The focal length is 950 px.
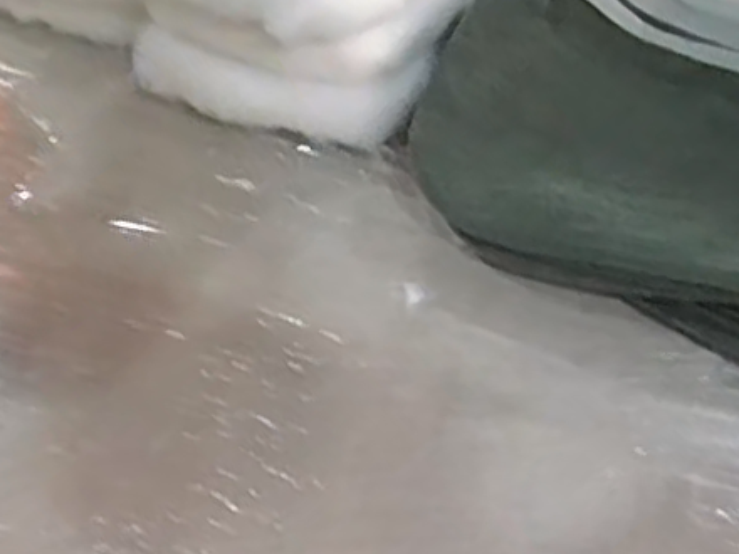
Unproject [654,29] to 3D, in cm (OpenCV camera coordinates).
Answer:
(24.9, -21.7, 81.2)

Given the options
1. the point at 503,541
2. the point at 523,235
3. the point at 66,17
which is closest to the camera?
the point at 503,541

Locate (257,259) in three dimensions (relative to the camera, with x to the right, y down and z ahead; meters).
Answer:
(-0.082, -0.012, 0.767)

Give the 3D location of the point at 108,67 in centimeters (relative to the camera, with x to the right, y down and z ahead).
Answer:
(-21.5, -17.7, 88.3)

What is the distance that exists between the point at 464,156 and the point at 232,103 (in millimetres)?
205

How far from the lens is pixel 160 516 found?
2.177 feet

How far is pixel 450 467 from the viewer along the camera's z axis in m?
0.657

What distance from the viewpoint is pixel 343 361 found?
2.321 ft

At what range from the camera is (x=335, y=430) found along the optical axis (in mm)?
681

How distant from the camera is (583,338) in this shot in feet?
2.292

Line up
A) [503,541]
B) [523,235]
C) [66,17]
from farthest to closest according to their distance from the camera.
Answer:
[66,17] > [523,235] > [503,541]

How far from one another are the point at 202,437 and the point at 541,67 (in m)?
0.385

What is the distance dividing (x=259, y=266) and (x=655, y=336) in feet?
1.015

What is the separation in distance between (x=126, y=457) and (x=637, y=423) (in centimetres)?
35.5

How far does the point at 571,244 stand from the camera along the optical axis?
691 mm

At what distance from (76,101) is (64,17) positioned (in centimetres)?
7.7

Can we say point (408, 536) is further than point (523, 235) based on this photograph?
No

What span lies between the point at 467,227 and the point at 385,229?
8.6 centimetres

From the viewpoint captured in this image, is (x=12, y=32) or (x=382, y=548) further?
(x=12, y=32)

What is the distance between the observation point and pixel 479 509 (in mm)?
637

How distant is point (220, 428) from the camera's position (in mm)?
693

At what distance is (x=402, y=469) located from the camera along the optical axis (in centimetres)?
65.9
